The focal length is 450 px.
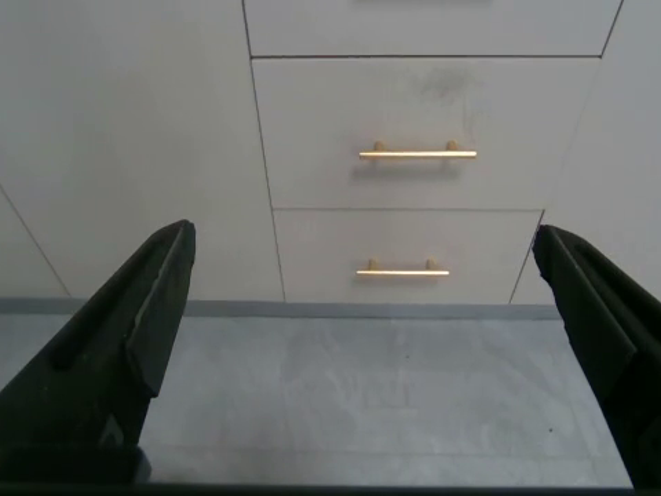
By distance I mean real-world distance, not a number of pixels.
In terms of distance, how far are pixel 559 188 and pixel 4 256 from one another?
36.36 inches

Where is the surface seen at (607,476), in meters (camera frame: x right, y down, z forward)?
(0.430, 0.353, 0.687)

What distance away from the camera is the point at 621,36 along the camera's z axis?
0.511 m

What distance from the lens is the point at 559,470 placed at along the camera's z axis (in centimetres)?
69.5

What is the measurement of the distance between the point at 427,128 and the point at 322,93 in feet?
0.482

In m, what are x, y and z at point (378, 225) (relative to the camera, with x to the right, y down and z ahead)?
(0.077, -0.036, 0.718)

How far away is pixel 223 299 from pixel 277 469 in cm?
31.9

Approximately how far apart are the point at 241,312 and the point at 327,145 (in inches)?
16.60

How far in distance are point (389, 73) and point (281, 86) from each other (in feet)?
0.435

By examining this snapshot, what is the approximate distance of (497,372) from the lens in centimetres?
79.9

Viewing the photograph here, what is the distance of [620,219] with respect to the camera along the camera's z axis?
707mm

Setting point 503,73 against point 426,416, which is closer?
point 503,73

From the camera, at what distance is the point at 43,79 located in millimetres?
560

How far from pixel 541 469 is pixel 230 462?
19.12 inches

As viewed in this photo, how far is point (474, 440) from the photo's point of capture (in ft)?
2.379

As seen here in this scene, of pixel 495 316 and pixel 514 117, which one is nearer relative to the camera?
pixel 514 117

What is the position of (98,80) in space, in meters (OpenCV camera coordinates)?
(-0.287, -0.208, 0.560)

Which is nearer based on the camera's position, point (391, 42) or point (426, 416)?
point (391, 42)

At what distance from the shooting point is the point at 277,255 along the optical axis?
0.769 metres

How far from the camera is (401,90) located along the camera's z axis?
560mm

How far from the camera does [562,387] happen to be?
2.551 feet
